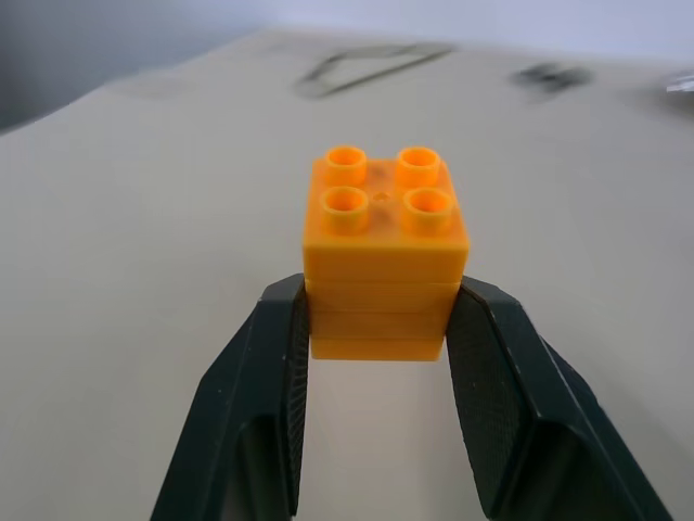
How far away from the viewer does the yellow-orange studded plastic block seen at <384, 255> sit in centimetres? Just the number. 8.1
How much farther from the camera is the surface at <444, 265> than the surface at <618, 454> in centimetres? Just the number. 2.4
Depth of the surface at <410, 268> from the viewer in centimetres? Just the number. 8.3
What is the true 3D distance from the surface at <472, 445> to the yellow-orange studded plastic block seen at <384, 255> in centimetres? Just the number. 3.7
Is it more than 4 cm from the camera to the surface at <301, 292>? Yep.
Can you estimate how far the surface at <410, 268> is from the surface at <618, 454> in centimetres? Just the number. 4.3
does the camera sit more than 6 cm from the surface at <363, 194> Yep.
